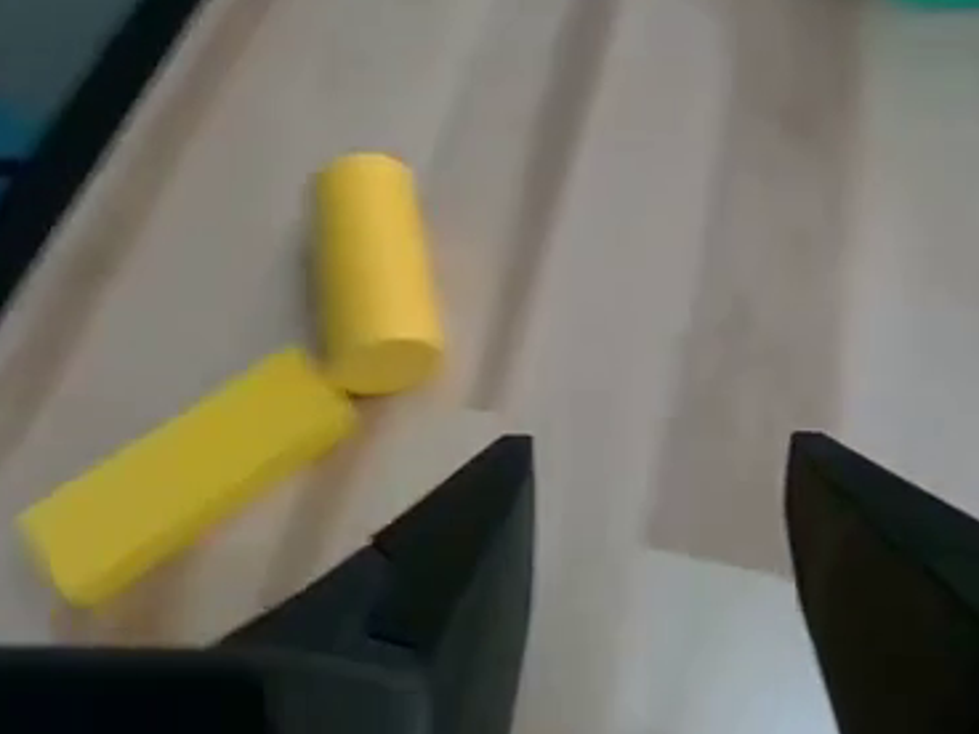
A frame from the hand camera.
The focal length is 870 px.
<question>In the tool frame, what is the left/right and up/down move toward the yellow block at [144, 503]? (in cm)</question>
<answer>To center the yellow block at [144, 503] on the tool axis, the gripper moves 11 cm to the left and 5 cm down.</answer>
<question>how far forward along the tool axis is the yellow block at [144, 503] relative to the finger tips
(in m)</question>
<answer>That'd be 0.08 m.</answer>
